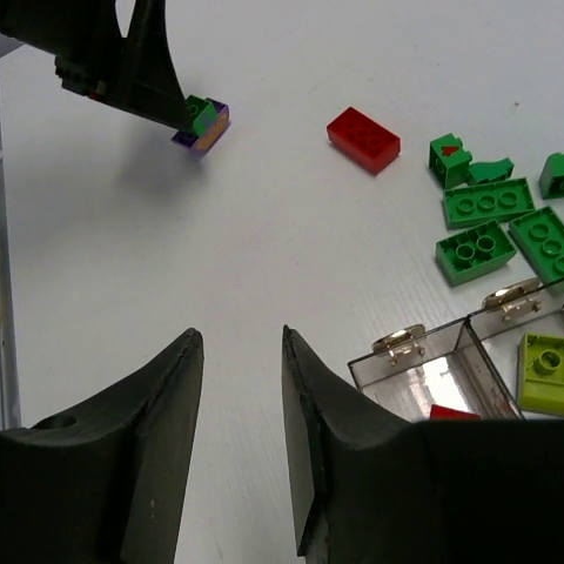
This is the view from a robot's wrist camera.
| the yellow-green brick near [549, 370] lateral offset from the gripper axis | 19 centimetres right |
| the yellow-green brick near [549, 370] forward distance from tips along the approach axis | 6 centimetres |
